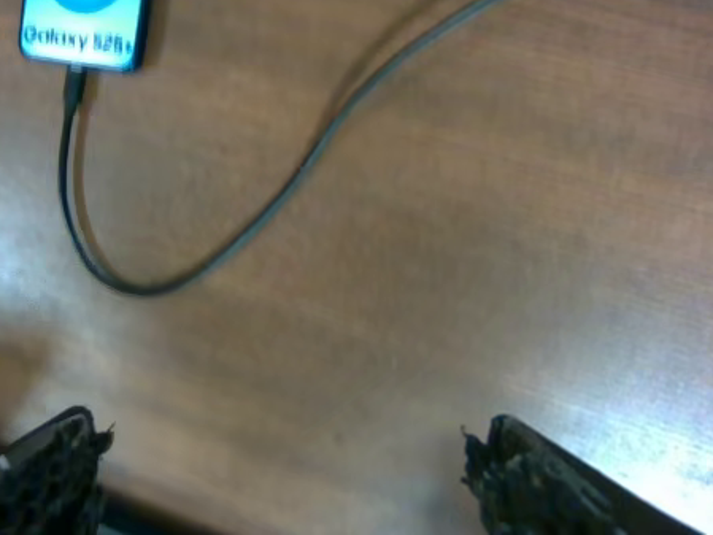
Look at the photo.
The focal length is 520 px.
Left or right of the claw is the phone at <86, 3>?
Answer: left
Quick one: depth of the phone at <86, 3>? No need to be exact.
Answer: around 28 centimetres
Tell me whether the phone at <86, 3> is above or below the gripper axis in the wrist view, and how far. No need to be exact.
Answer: 8 centimetres up
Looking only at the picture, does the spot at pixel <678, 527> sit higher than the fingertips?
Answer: no
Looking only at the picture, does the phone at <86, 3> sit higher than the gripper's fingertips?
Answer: yes
